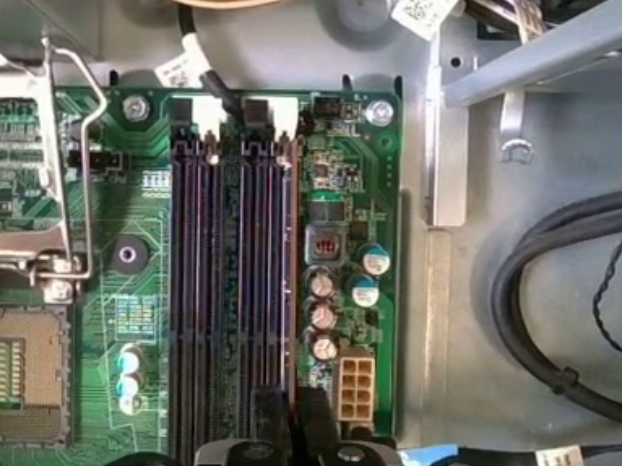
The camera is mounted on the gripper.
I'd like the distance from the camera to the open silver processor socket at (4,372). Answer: About 186 millimeters
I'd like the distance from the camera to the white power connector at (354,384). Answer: About 187 millimeters
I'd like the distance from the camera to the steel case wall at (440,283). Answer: About 212 millimeters
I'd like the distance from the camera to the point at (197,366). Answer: About 188 millimeters
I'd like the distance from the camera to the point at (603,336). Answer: About 219 millimeters
